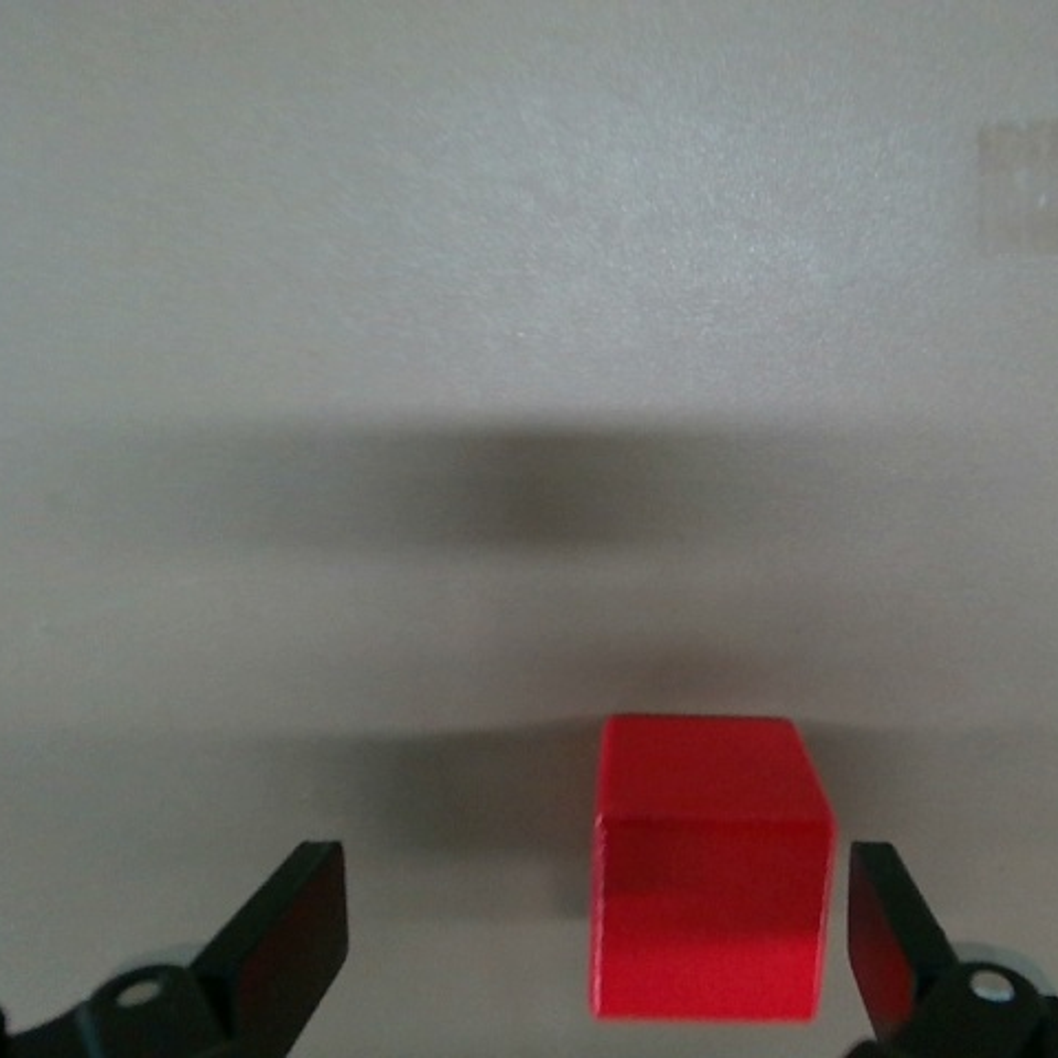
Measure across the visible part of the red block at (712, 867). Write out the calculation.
Physical size: about 4.7 cm
Edges: (594, 865), (830, 870)
Size in the image = sqrt((830 - 594)^2 + (870 - 865)^2) = 236 px
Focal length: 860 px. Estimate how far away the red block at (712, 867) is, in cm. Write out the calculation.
Distance from the camera = focal length * physical size / size in the image = 860 * 4.7 / 236 = 17.1 cm
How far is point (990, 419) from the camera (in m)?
0.200
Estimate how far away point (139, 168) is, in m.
0.180
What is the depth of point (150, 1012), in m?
0.100
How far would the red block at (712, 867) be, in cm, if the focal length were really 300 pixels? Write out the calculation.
Distance from the camera = focal length * physical size / size in the image = 300 * 4.7 / 236 = 6.0 cm
